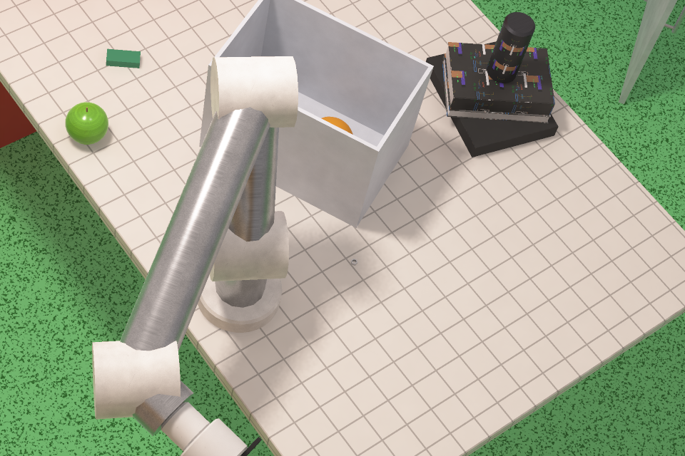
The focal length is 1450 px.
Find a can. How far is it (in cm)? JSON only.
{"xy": [510, 47], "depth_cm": 242.4}
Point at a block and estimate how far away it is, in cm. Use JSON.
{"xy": [123, 58], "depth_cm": 249.8}
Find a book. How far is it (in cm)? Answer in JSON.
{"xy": [493, 94], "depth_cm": 249.2}
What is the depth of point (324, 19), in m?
2.355
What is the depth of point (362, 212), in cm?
238.4
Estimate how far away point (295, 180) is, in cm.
238.1
